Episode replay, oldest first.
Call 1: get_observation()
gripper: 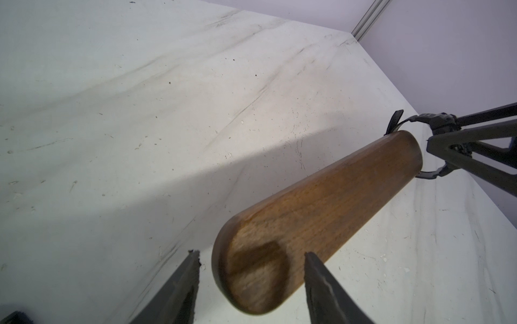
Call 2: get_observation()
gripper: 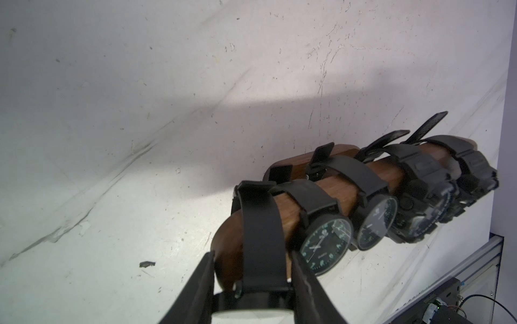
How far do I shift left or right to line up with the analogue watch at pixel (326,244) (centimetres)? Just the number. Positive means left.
-3.7
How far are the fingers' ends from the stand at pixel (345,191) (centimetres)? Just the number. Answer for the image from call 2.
6.5
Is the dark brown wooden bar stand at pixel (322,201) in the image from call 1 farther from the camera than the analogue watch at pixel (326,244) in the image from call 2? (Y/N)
Y.
